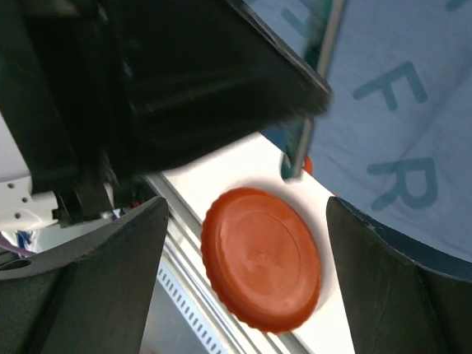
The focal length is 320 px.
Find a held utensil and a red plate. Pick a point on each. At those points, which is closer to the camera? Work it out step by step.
Held utensil: pixel (320, 49), depth ≈ 12.4 cm
Red plate: pixel (261, 259), depth ≈ 39.5 cm
Depths: 12.4 < 39.5
Closer to the camera: held utensil
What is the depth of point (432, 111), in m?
0.27
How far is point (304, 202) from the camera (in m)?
0.35
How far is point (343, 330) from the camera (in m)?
0.34
